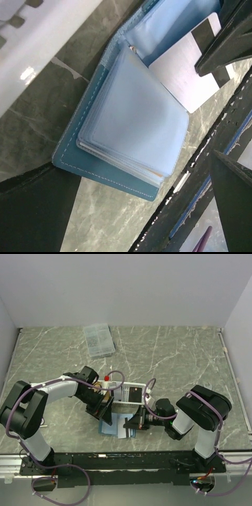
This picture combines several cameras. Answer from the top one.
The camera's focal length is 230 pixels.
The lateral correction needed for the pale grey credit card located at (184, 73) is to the right.
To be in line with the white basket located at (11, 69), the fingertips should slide 3.8 cm to the left.
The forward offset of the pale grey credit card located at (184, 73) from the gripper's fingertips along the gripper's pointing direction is 5.7 cm.
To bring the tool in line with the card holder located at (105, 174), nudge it left.
